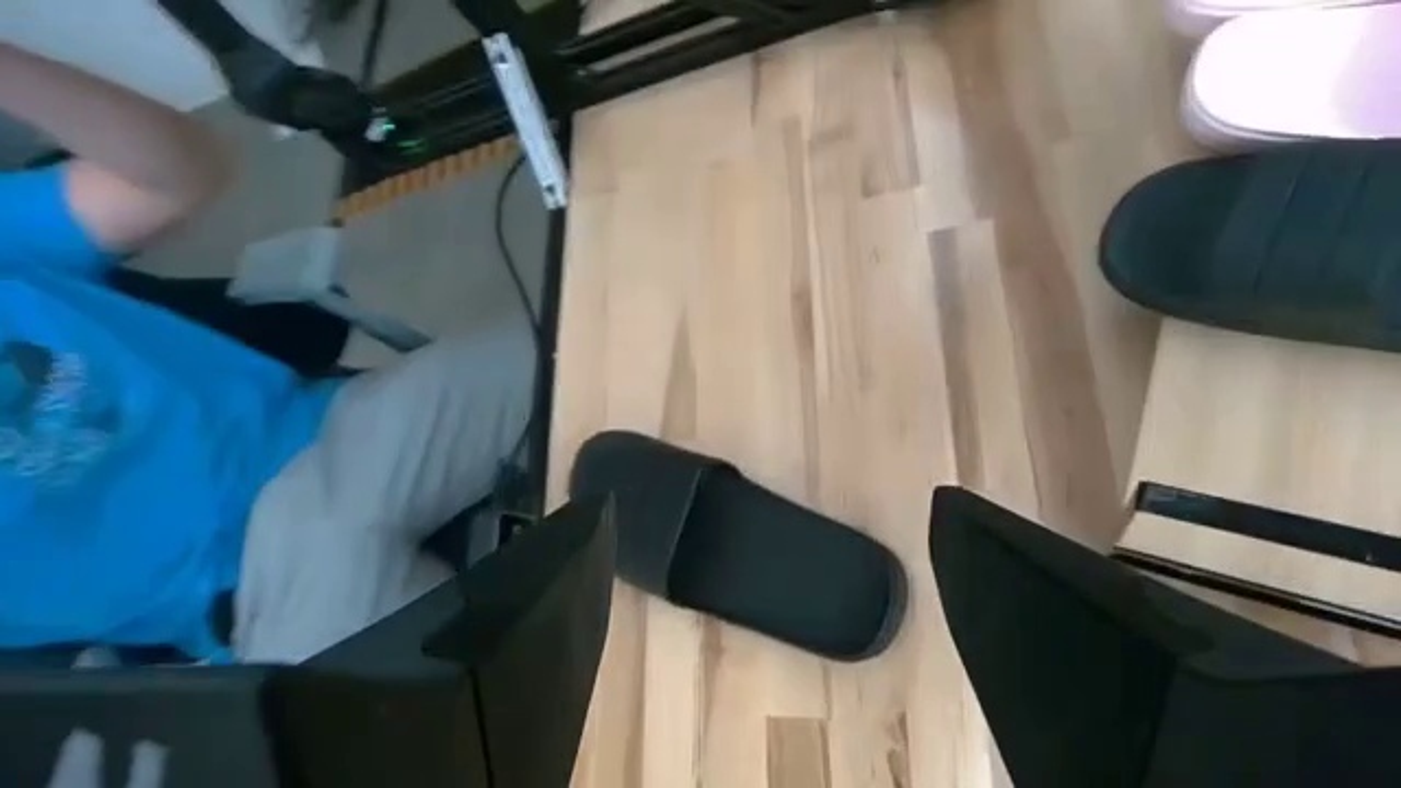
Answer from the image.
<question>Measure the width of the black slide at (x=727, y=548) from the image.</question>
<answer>8.7 cm</answer>
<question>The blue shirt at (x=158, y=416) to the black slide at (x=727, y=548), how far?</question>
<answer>80.6 cm</answer>
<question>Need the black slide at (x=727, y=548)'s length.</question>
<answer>24.6 cm</answer>
